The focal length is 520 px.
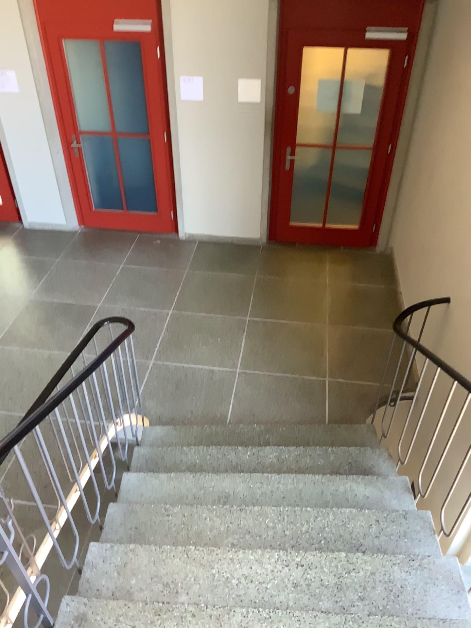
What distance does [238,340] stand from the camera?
4.53 metres

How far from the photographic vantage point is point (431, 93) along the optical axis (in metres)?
4.27

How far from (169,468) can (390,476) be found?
4.25 ft

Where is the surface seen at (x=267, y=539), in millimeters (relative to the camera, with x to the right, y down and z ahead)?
(155, 1094, 2457)

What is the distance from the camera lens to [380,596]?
2.12 meters

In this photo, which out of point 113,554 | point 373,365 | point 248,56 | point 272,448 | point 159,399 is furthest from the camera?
point 248,56

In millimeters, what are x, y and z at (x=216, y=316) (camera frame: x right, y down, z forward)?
(-171, 84, 4801)

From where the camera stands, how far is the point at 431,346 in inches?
148

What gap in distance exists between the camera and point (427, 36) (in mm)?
4371

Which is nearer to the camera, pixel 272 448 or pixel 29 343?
pixel 272 448

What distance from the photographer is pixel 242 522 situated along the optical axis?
8.43 ft

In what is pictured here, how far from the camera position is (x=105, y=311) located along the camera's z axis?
4812mm

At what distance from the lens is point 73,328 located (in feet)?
15.1

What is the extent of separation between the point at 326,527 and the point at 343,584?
38 cm

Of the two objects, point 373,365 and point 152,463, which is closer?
point 152,463

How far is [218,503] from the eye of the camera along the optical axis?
8.82 feet

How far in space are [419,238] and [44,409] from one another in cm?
325

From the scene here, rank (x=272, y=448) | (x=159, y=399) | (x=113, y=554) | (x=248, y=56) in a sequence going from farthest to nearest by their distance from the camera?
(x=248, y=56)
(x=159, y=399)
(x=272, y=448)
(x=113, y=554)

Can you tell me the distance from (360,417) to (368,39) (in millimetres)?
3207

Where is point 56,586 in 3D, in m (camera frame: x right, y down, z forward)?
(-0.69, 1.08, 2.01)

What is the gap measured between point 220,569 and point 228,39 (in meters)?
4.28

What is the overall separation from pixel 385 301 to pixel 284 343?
3.61 ft

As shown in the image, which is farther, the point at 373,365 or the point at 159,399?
the point at 373,365
